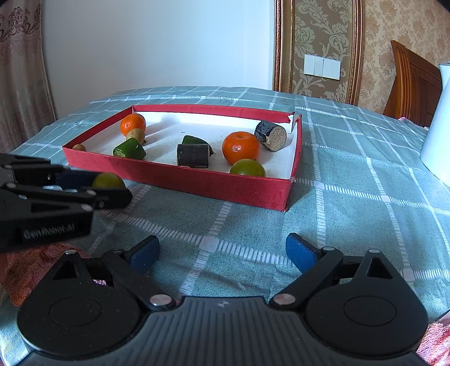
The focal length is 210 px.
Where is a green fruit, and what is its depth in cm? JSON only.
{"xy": [244, 167], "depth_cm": 19.1}
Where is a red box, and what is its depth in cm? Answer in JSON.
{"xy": [267, 192], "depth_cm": 17.7}
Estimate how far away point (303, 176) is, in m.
0.23
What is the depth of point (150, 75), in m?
0.85
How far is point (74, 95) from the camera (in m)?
0.88
